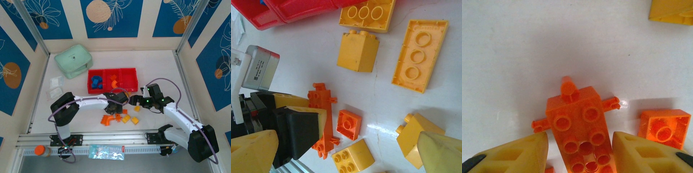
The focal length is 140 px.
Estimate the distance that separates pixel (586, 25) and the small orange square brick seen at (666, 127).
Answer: 0.090 m.
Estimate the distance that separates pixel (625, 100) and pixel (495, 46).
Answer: 0.091 m.
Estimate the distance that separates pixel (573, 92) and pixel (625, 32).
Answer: 0.050 m.
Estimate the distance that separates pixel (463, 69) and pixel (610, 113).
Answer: 0.098 m.
